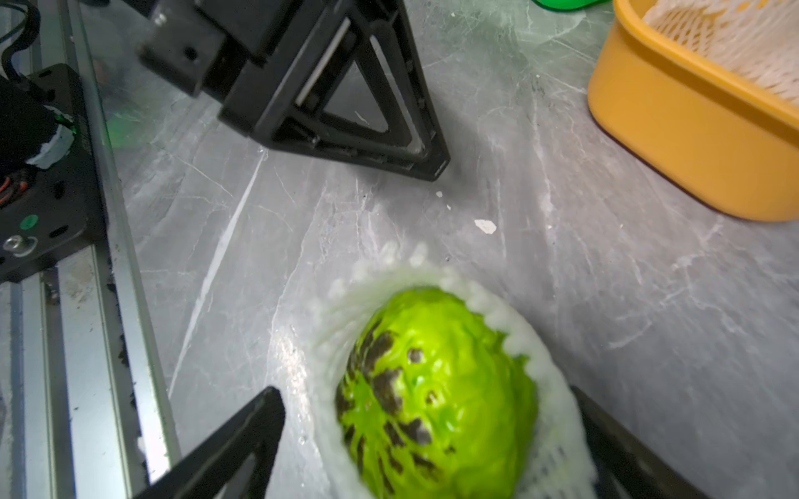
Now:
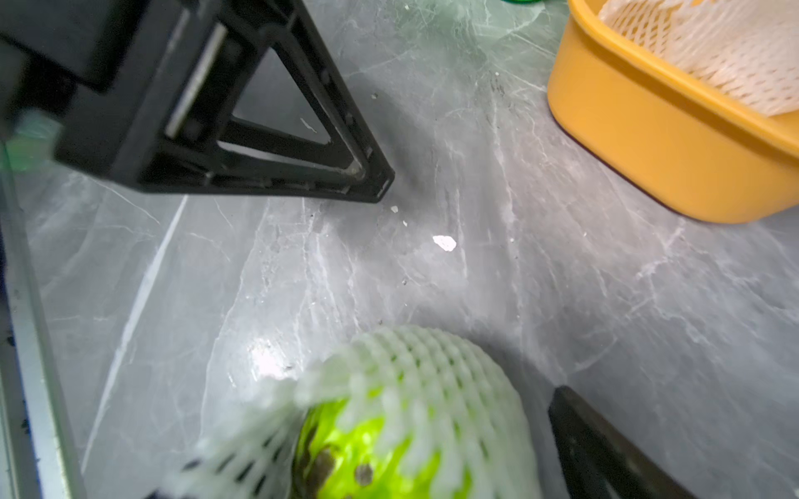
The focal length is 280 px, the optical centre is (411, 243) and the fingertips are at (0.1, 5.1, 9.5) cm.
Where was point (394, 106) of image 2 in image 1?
[439, 103]
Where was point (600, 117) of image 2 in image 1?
[641, 115]
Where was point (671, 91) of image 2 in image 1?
[716, 90]
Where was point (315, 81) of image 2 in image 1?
[401, 69]
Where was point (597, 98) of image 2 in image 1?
[638, 97]
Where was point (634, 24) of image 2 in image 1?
[676, 31]
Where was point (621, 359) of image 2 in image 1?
[654, 342]
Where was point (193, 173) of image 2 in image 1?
[303, 138]
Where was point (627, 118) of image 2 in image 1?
[668, 115]
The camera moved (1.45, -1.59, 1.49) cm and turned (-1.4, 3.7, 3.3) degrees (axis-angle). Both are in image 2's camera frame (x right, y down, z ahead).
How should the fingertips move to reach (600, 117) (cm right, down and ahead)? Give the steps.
Same point in image 1: (641, 115)
Lens distortion: small
Without the rotation = (641, 115) rotated by (1.4, -3.7, -3.3) degrees = (607, 101)
Parallax in y = 101 - 117 = -16 px
Pixels from centre = 101 - 243 = -142 px
Depth = (focal length · move down - pixels from centre · move ahead) / parallax = (280 · (-1.59) - (-142) · 1.49) / (-16) = (-445.2 - (-211.58)) / (-16) = -233.62 / (-16) = 14.6 cm
Right of the camera ≈ 9.8 cm
Down from the camera ≈ -6.1 cm
Offset = (right, down, depth) - fingertips = (9.8, -6.1, 14.6) - (0.1, 5.1, 9.5) = (9.7, -11.2, 5.1) cm
If I closed now, would that point be between the fingertips? no
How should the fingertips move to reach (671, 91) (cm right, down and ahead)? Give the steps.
Same point in image 1: (716, 90)
Lens distortion: small
Without the rotation = (716, 90) rotated by (1.4, -3.7, -3.3) degrees = (674, 75)
Parallax in y = 75 - 91 = -16 px
Pixels from centre = 75 - 243 = -168 px
Depth = (focal length · move down - pixels from centre · move ahead) / parallax = (280 · (-1.59) - (-168) · 1.49) / (-16) = (-445.2 - (-250.32)) / (-16) = -194.88 / (-16) = 12.2 cm
Right of the camera ≈ 11.3 cm
Down from the camera ≈ -6.2 cm
Offset = (right, down, depth) - fingertips = (11.3, -6.2, 12.2) - (0.1, 5.1, 9.5) = (11.2, -11.3, 2.7) cm
If I closed now, would that point be between the fingertips? no
